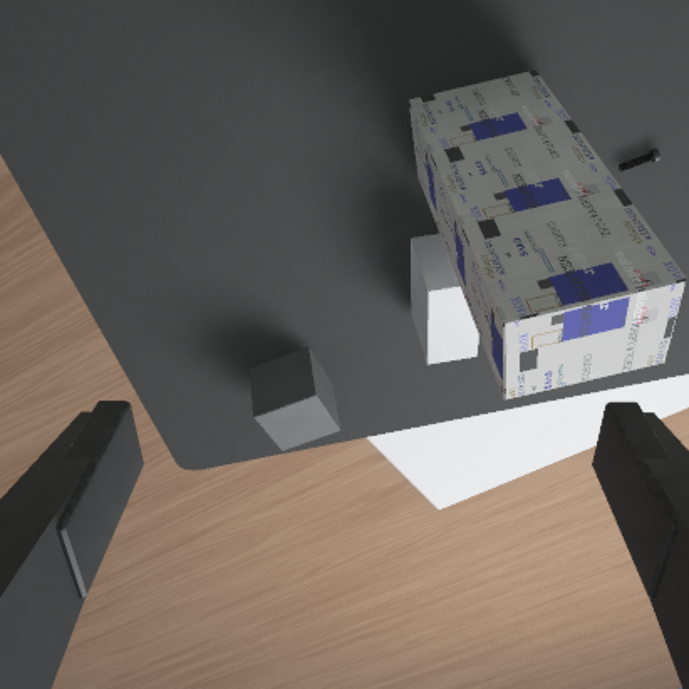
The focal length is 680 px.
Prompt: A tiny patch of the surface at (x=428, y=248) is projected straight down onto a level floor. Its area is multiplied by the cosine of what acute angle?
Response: Around 90 deg

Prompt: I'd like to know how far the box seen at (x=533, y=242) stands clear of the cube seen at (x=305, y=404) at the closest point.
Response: Around 148 millimetres

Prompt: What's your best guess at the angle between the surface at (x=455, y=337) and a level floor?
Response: Around 0 deg

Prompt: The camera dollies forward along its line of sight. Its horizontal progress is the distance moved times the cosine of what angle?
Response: Around 44 deg

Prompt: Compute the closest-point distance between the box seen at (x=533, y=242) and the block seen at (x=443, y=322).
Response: Around 43 millimetres

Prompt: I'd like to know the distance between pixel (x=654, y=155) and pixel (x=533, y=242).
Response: Around 184 millimetres

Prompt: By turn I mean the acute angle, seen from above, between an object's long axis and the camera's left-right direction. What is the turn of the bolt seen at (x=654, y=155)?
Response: Around 20 deg

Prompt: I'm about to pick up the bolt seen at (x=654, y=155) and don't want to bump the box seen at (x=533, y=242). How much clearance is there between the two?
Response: Around 57 millimetres

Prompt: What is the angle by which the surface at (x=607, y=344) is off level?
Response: Around 0 deg

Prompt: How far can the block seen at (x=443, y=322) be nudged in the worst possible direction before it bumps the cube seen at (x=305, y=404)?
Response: Around 76 millimetres

